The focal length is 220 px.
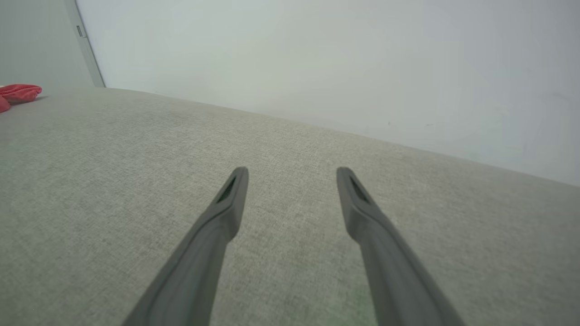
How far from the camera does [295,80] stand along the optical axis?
49.3 centimetres

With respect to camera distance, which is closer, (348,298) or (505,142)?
(348,298)

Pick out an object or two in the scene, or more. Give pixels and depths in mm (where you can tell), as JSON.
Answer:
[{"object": "garment", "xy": [18, 92]}, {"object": "pale wall", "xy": [317, 55], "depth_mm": 449}]

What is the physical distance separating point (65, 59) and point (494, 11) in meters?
1.104

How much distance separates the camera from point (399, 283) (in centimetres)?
5.8

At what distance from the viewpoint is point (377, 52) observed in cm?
40.4

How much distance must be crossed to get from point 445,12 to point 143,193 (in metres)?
0.477

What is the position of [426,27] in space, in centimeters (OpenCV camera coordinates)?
(23.0, -22.1, 35.9)

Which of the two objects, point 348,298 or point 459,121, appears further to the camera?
point 459,121

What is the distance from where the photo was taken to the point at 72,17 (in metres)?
0.667

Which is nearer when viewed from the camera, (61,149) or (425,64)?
(61,149)

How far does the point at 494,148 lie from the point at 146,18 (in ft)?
2.867

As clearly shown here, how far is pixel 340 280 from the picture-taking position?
0.115 metres

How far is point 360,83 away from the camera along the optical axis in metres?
0.441

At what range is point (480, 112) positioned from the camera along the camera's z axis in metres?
0.379

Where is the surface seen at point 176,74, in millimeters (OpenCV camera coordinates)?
(-322, -247, 635)

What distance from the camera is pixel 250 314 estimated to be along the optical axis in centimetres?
10.1

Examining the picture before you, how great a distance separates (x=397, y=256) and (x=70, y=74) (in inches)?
41.05
